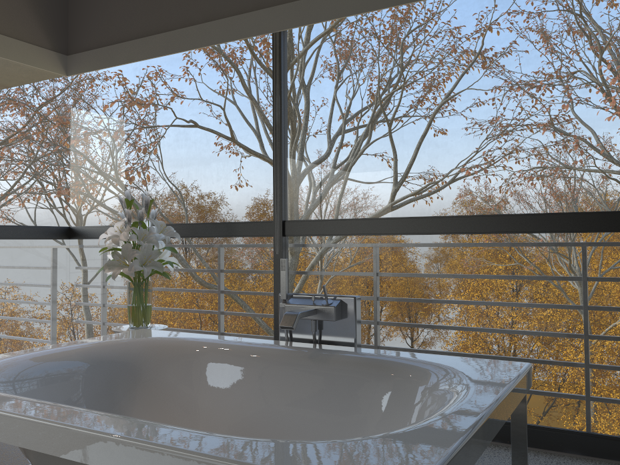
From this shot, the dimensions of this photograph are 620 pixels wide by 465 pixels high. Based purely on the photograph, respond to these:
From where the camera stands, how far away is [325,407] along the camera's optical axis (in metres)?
2.34

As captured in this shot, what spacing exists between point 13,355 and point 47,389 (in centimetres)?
19

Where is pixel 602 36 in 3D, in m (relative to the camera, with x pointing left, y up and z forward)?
(-7.14, 4.79, 14.41)

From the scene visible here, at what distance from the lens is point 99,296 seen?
642cm

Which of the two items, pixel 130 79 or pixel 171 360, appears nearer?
pixel 171 360

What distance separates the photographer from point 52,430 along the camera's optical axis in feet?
4.94

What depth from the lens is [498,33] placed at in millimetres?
15294

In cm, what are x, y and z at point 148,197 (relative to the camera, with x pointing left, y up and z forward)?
(90, 19, 328)

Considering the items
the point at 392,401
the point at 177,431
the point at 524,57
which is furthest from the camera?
the point at 524,57

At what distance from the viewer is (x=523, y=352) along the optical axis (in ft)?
154

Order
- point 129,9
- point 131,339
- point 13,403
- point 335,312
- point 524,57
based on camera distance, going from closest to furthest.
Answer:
point 13,403 → point 335,312 → point 131,339 → point 129,9 → point 524,57

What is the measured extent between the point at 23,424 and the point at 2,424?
91mm

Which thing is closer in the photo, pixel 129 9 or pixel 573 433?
pixel 573 433

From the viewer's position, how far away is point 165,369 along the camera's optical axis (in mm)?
2727

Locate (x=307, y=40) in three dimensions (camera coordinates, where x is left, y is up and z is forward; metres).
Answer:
(0.08, 5.55, 16.97)

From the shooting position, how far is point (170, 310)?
7.73 meters

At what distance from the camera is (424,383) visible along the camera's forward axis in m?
2.13

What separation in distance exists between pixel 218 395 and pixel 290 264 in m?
13.6

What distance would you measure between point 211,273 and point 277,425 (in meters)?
13.9

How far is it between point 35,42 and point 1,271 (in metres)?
2.92

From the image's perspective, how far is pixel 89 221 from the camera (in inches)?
264

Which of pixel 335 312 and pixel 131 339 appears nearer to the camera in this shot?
pixel 335 312

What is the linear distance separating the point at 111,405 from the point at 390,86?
17725 millimetres
